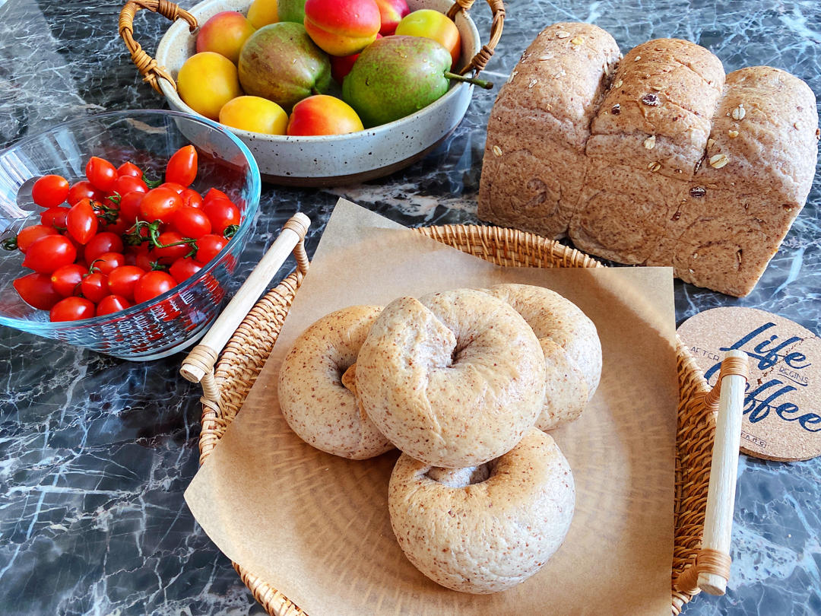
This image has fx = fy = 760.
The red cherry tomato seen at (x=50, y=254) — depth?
About 17.8 inches from the camera.
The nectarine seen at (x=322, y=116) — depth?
About 21.6 inches from the camera.
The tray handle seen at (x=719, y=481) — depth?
About 13.8 inches from the camera.
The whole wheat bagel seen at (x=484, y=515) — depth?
About 14.6 inches from the camera.
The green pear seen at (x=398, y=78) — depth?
About 21.9 inches from the camera.
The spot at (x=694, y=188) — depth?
About 19.0 inches from the camera.
